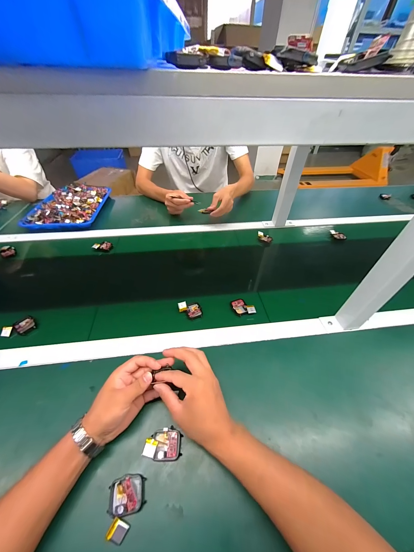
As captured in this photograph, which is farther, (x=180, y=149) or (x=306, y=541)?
(x=180, y=149)

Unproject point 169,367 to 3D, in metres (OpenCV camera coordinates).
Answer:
(-0.062, 0.149, 0.336)

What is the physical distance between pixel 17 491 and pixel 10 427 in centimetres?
12.9

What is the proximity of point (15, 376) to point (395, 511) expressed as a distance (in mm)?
636

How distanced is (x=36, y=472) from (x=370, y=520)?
438 millimetres

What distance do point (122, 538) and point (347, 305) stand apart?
521 millimetres

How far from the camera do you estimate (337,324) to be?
47.1 centimetres

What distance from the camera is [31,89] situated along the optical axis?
16.9cm

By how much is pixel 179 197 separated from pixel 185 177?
30.6 centimetres

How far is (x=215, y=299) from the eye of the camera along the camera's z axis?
0.517 m

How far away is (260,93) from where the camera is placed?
18.8 cm

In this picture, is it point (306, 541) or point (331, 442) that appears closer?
point (306, 541)

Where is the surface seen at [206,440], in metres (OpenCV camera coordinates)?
(0.000, 0.220, 0.276)

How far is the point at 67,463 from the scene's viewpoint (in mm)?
271

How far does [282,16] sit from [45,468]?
2.804 m

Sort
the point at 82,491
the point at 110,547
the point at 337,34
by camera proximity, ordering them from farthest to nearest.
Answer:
the point at 337,34 > the point at 82,491 > the point at 110,547

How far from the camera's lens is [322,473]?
308 mm

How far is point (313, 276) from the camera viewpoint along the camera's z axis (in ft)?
2.652

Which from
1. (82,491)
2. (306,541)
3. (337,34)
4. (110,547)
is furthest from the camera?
(337,34)

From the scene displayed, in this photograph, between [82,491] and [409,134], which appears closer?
[409,134]

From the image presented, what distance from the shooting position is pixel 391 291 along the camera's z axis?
37.3cm

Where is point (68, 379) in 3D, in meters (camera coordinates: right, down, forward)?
(-0.258, 0.193, 0.387)

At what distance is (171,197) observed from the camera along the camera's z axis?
2.388 ft
